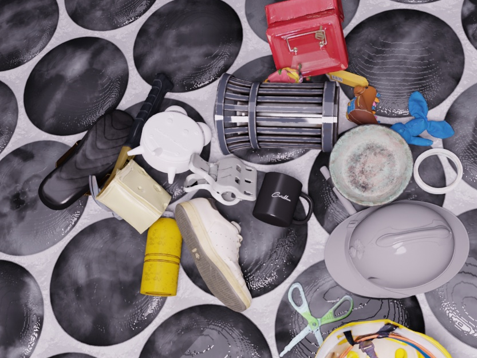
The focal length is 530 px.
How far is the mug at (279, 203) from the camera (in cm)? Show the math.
Endpoints: (253, 209), (313, 209)
Actual span: about 11.9 cm
Apparent span = 313 - 253 = 60 px
Distance = focal length * actual span / apparent span = 530 * 11.9 / 60 = 105.1 cm
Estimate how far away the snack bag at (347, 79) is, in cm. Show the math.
Endpoints: (327, 73), (368, 85)
Actual span: about 9.2 cm
Apparent span = sqrt((368 - 327)^2 + (85 - 73)^2) = 43 px
Distance = focal length * actual span / apparent span = 530 * 9.2 / 43 = 113.4 cm
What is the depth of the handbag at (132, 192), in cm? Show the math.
Endpoints: (113, 178), (158, 219)
Actual span: about 12.2 cm
Apparent span = sqrt((158 - 113)^2 + (219 - 178)^2) = 61 px
Distance = focal length * actual span / apparent span = 530 * 12.2 / 61 = 106.0 cm
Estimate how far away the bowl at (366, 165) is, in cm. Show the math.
Endpoints: (328, 164), (413, 164)
Actual span: about 16.3 cm
Apparent span = 413 - 328 = 85 px
Distance = focal length * actual span / apparent span = 530 * 16.3 / 85 = 101.6 cm
